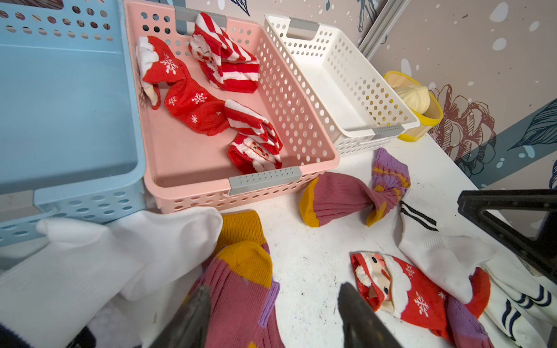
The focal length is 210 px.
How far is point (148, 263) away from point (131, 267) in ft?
0.085

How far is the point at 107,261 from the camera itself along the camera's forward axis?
0.175 metres

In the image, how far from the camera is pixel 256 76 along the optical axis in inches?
15.32

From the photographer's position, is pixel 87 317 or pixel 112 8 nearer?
pixel 87 317

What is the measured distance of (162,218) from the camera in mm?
214

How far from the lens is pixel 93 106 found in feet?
0.879

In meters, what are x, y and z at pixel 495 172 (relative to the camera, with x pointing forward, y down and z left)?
(0.545, -0.005, -0.538)

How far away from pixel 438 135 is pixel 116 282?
0.770 metres

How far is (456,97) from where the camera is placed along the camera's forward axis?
574mm

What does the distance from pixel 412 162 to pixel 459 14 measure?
0.378 m

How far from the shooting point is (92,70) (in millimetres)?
294

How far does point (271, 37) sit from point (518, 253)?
0.420 meters

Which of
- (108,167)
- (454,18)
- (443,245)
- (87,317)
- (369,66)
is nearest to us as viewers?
(87,317)

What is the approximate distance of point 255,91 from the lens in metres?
0.403

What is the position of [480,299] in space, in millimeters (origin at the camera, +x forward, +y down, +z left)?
(298, 158, -272)

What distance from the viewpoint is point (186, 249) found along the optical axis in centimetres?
22.2

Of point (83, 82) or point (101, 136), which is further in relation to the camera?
point (83, 82)

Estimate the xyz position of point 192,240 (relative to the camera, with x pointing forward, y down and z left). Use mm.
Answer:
(226, 66, 93)

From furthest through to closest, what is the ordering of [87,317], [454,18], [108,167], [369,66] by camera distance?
[454,18] > [369,66] > [108,167] > [87,317]

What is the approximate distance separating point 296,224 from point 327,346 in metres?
0.127

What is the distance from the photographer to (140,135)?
7.03 inches

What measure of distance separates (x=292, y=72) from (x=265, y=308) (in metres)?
0.299

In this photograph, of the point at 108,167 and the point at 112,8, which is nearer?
the point at 108,167
